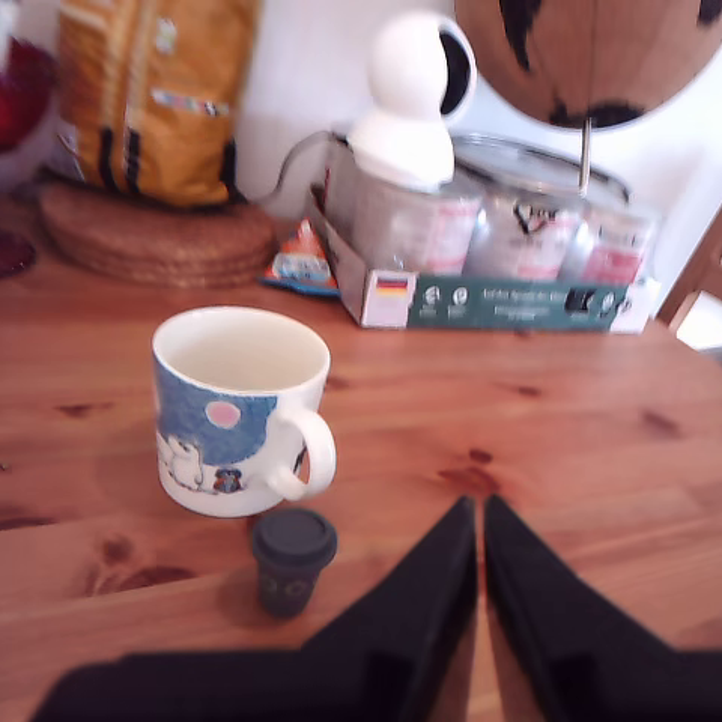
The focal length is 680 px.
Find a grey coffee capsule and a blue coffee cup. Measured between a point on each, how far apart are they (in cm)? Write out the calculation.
Grey coffee capsule: pixel (294, 558), depth ≈ 28.1 cm
Blue coffee cup: pixel (241, 409), depth ≈ 30.5 cm
Difference in the image plane ≈ 6.6 cm
Depth difference = 30.5 − 28.1 = 2.4 cm
Straight-line distance = √(difference in the image plane² + depth difference²) = √(6.6² + 2.4²) = 7.0 cm
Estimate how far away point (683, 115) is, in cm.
87.9
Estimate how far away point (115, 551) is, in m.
0.311
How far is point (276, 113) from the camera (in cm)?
66.8
